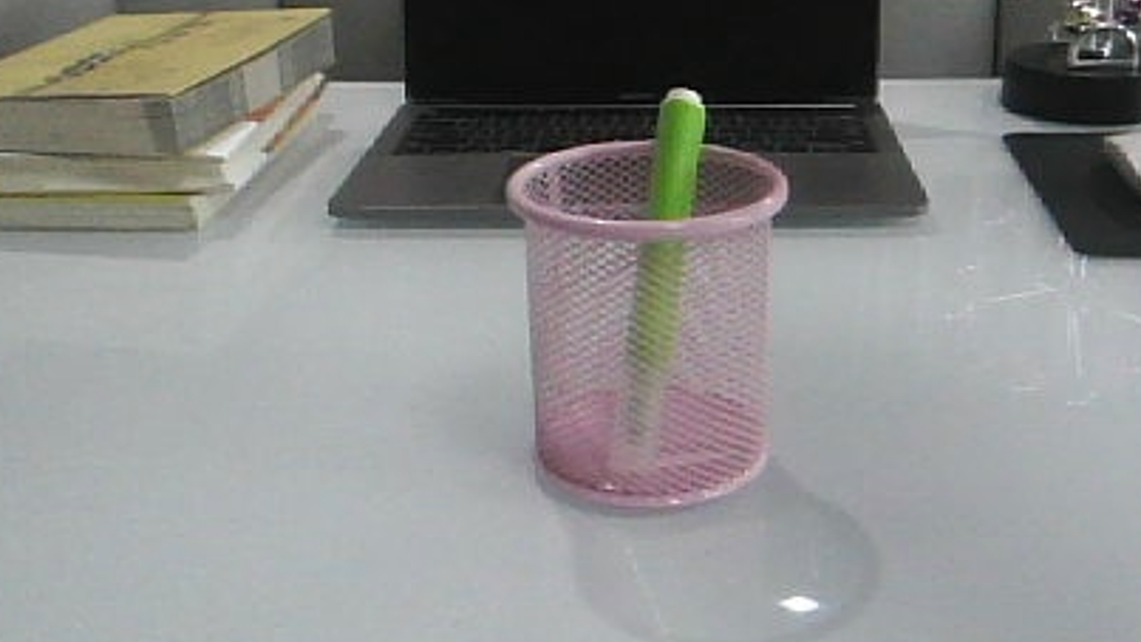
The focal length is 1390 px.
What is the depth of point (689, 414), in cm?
43.7
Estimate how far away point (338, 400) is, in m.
0.52
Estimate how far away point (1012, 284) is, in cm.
62.1
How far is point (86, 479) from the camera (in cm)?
47.2
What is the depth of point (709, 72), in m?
0.88
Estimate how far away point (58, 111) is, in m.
0.68
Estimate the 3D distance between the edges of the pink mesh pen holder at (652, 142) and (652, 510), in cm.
12.4
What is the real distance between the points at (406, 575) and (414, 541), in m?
0.02
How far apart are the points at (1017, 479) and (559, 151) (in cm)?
19.0
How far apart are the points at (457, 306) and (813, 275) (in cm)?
16.2
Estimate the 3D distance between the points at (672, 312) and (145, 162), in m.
0.39
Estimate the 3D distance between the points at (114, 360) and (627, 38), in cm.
42.4
